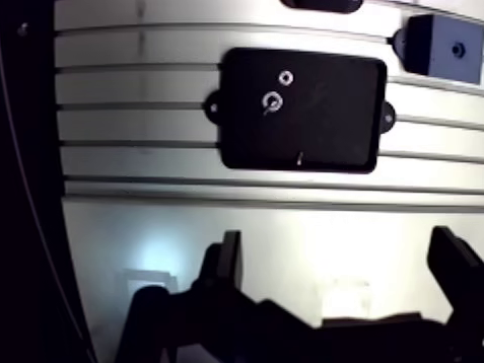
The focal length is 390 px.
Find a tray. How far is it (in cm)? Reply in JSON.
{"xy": [337, 141], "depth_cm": 49.1}
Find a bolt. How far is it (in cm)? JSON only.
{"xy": [272, 101], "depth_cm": 46.7}
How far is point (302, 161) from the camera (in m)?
0.496
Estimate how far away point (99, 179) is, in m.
0.500
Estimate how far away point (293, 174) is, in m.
0.512
